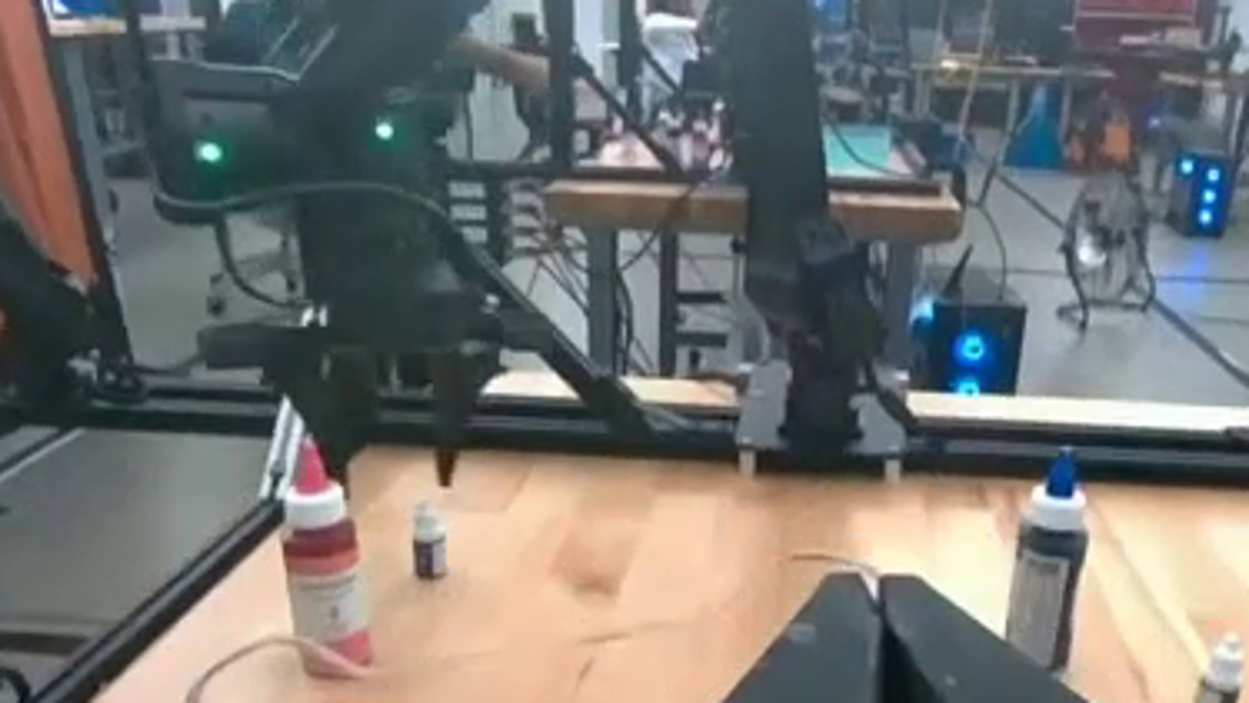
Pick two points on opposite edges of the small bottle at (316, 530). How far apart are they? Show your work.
Actual size ~ 10.5 cm
Opposite edges: (304, 445), (336, 656)
Size in the image = sqrt((336 - 304)**2 + (656 - 445)**2) = 213 px
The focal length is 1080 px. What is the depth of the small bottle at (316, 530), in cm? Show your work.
Depth = focal length * actual size / size in the image = 1080 * 10.5 / 213 = 53.2 cm
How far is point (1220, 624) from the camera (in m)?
0.613
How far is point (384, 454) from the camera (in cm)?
80.8
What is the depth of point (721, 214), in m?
2.020
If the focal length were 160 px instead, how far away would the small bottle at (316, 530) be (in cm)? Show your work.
Depth = focal length * actual size / size in the image = 160 * 10.5 / 213 = 7.9 cm
